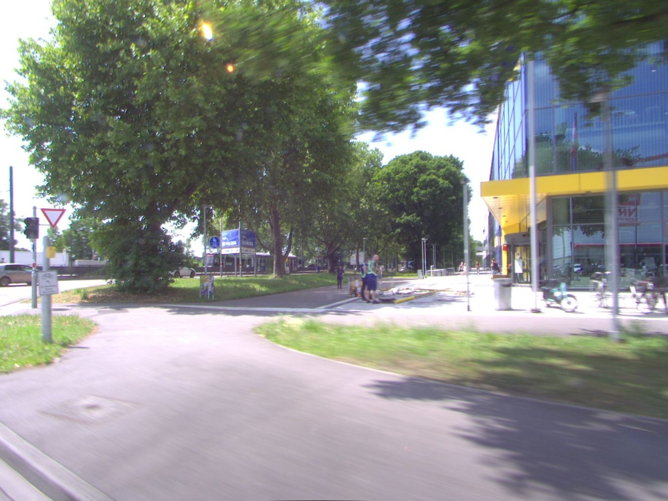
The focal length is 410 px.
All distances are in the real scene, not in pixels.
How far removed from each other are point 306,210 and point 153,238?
55.8 feet

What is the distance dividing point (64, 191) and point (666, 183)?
26.2 m

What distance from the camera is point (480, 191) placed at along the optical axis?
20047 millimetres

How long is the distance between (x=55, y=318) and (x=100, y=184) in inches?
306

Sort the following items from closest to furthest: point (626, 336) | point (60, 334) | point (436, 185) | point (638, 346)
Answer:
point (638, 346), point (626, 336), point (60, 334), point (436, 185)

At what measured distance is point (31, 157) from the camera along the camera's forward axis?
16.8 m

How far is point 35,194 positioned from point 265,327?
46.7ft

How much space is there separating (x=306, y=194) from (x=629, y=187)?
2275 cm

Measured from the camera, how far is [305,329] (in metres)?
8.71

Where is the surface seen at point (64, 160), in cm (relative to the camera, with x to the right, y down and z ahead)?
(-1148, -367, 1704)

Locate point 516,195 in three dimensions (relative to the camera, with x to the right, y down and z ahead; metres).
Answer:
(8.52, -2.47, 19.60)

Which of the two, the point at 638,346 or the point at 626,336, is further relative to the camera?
the point at 626,336

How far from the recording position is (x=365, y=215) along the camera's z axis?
193 feet

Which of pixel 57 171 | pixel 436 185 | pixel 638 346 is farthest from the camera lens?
pixel 436 185

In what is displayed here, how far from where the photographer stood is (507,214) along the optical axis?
27.1 m

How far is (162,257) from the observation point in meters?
19.3

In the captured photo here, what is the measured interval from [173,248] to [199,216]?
17.8 feet

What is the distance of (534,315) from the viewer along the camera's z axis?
12488 mm

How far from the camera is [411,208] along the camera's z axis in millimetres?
56192

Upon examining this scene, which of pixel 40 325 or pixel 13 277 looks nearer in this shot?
pixel 40 325

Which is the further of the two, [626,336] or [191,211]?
[191,211]

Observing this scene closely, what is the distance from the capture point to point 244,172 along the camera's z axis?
72.3 ft

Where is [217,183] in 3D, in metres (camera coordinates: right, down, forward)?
(-6.33, -3.52, 22.11)
